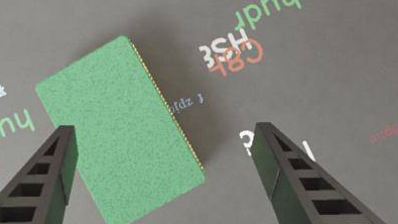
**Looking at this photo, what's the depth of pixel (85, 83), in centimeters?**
18.6 centimeters

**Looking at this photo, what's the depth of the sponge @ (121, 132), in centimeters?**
18.9 centimeters

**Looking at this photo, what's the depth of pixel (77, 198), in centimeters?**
21.9 centimeters

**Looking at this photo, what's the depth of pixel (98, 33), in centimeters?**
21.7 centimeters

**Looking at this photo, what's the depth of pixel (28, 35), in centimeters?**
21.4 centimeters

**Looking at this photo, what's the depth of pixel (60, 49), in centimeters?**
21.6 centimeters

